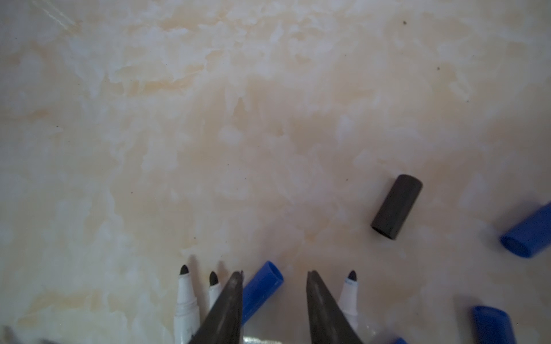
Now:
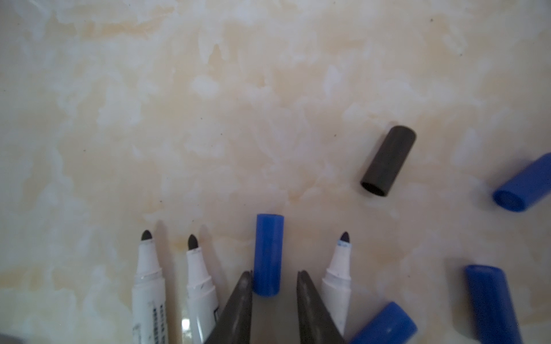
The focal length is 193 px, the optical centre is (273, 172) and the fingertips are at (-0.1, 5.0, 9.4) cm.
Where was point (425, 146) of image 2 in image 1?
[432, 190]
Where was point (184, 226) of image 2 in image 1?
[214, 260]
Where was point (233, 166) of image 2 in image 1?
[256, 207]
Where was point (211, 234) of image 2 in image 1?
[237, 268]
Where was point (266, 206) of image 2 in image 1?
[284, 244]
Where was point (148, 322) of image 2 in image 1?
out of view
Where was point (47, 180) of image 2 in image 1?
[103, 217]
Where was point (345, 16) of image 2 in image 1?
[356, 68]
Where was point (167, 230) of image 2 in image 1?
[199, 263]
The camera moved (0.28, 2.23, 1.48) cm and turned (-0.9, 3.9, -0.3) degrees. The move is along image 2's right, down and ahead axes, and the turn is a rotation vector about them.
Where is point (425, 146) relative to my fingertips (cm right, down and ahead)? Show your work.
Match in image 1: (432, 190)
Lens distortion: small, but non-square pixels can throw off triangulation
Estimated depth ≈ 10.9 cm
Right of the camera = (x - centre x) × depth / focal length = (425 - 273) × 10.9 / 193 = 8.6 cm
Down from the camera = (y - centre y) × depth / focal length = (146 - 172) × 10.9 / 193 = -1.5 cm
Offset = (right, down, depth) - fingertips = (8.6, -1.5, 10.9) - (-0.1, 5.0, 9.4) = (8.7, -6.5, 1.5) cm
Would closing now pinch that exact spot? no
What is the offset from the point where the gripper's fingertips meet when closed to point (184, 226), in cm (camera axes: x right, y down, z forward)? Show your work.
Match in image 1: (214, 260)
Lens distortion: small, but non-square pixels can throw off triangulation
Estimated depth ≈ 10.4 cm
Right of the camera ≈ -4.8 cm
Down from the camera ≈ 2.7 cm
Offset = (right, down, depth) - fingertips = (-4.8, 2.7, 10.4) - (-0.1, 5.0, 9.4) = (-4.7, -2.3, 1.0) cm
Would closing now pinch that exact spot? no
